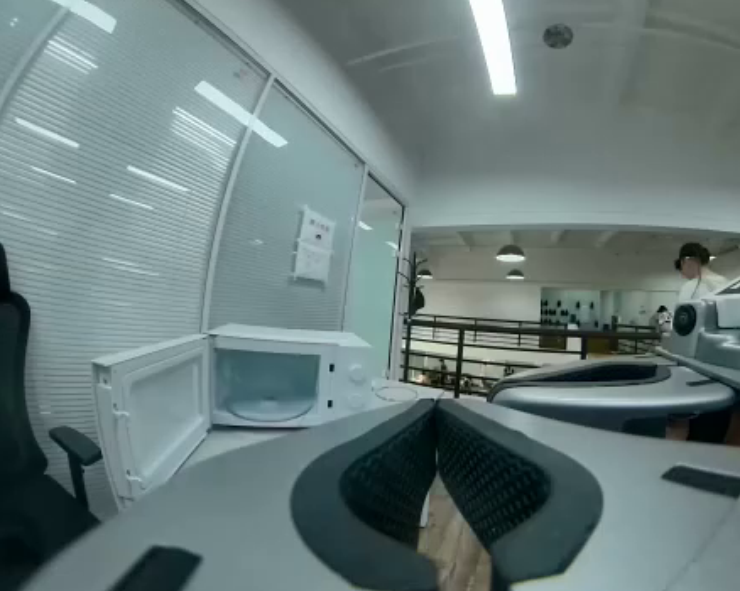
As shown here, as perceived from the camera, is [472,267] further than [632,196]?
Yes

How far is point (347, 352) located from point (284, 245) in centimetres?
106.6

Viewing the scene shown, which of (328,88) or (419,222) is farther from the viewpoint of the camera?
(419,222)

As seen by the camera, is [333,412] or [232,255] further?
[232,255]

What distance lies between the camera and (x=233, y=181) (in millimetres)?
1205

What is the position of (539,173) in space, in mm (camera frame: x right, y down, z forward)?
(1780, -1333, 2165)

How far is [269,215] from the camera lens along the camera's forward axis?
1424mm

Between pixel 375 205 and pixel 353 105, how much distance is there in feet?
3.020

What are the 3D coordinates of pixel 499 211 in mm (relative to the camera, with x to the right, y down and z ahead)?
(1348, -895, 2384)

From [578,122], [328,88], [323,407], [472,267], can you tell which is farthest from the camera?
[472,267]

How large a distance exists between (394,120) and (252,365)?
2.700 meters

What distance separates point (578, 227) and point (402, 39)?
2.414 m

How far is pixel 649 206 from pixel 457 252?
312.8cm

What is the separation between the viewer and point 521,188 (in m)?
2.271

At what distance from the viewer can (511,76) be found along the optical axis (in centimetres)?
123.7

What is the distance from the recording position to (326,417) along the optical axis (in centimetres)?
69.0

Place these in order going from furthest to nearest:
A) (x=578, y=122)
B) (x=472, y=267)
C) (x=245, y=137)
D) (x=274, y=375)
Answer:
1. (x=472, y=267)
2. (x=578, y=122)
3. (x=245, y=137)
4. (x=274, y=375)

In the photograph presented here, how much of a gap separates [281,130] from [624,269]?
5.093m

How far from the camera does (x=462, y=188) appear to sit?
8.609ft

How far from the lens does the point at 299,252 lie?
1.632 metres

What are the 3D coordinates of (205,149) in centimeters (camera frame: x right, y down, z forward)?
(-80.7, -65.6, 104.8)

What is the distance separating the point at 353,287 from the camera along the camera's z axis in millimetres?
2181

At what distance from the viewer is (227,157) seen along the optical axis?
1151mm
